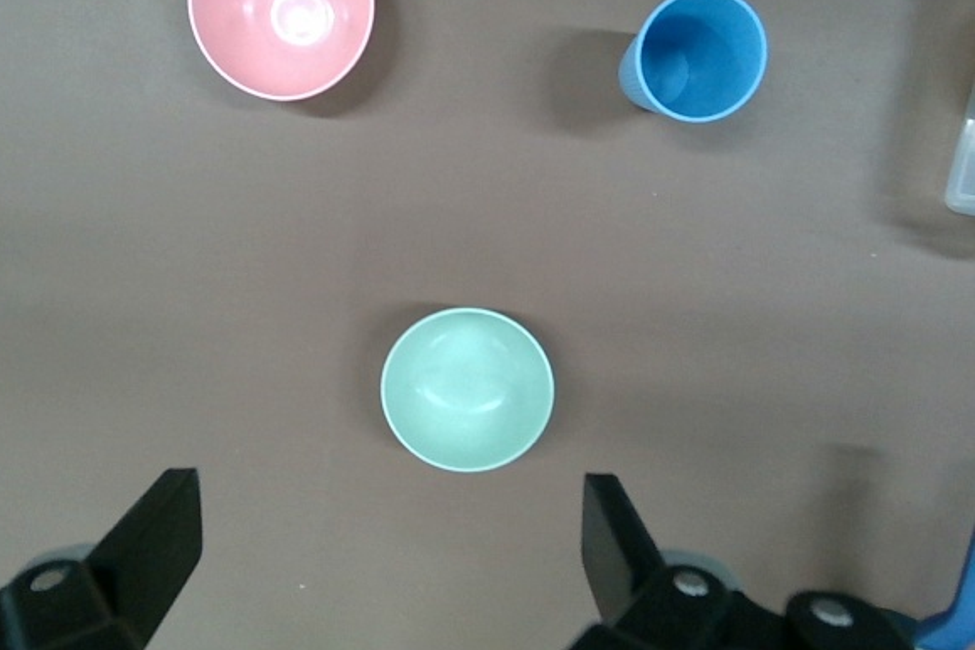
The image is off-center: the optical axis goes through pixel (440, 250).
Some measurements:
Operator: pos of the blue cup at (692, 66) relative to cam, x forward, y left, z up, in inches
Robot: (19.8, -7.7, 5.6)
